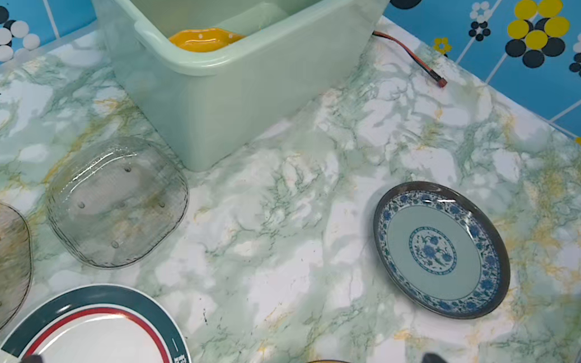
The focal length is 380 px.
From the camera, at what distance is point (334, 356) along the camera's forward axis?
0.395m

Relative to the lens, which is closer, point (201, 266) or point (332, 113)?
point (201, 266)

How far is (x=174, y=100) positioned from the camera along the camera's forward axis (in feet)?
1.146

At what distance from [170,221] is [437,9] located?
0.576m

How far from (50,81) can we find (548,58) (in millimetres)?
743

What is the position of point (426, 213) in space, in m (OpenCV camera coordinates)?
(0.158, 0.035, 0.501)

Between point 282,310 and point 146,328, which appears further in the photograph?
point 282,310

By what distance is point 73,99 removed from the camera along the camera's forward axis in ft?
1.543

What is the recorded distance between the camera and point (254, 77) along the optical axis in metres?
0.374

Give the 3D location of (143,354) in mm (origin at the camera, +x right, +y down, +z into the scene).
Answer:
(-141, 154, 345)

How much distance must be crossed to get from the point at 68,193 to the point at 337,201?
0.326 meters

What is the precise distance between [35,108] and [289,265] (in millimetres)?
382

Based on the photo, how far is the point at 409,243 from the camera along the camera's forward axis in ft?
1.558

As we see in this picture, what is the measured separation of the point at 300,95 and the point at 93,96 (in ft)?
0.943

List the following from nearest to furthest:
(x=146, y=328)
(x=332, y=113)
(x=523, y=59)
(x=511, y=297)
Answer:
(x=146, y=328) < (x=511, y=297) < (x=332, y=113) < (x=523, y=59)

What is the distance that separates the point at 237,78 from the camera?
13.70 inches

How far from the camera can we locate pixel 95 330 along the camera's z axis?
13.50 inches

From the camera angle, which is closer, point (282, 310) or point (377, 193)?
point (282, 310)

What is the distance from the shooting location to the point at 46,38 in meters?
0.523

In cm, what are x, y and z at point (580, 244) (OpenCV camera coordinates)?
(34.4, 7.0, 53.6)

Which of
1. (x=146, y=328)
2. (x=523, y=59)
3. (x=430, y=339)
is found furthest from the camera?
(x=523, y=59)

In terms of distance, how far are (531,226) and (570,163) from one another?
0.461 ft

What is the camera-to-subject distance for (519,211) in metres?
0.542
